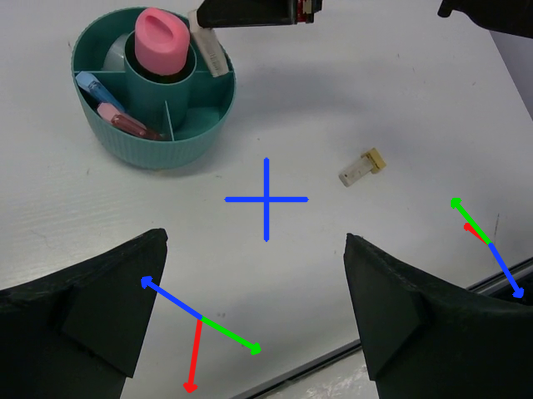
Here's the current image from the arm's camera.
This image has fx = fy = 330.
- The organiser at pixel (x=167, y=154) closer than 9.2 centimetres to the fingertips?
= No
